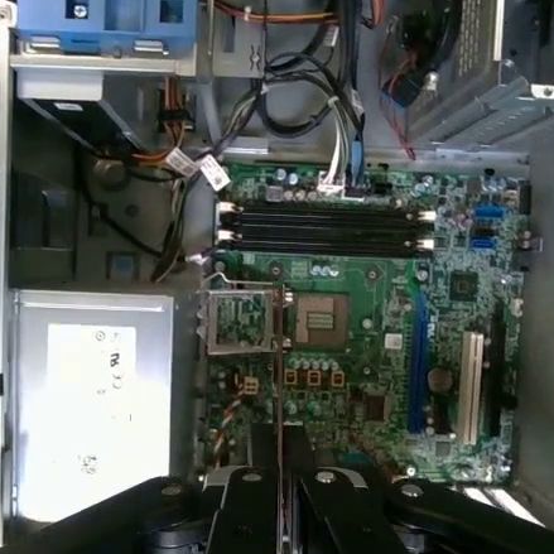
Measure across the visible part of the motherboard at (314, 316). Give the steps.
True span ≈ 24.8 cm
Edge pixels: (202, 310), (518, 329)
Apparent span = sqrt((518 - 202)^2 + (329 - 310)^2) = 317 px
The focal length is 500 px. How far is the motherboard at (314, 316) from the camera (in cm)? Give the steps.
Distance from the camera = focal length * true span / apparent span = 500 * 24.8 / 317 = 39.1 cm
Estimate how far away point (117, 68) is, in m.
0.230
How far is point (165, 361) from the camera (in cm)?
24.5
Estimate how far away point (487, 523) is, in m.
0.092
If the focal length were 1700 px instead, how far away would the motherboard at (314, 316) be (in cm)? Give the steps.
Distance from the camera = focal length * true span / apparent span = 1700 * 24.8 / 317 = 133.0 cm
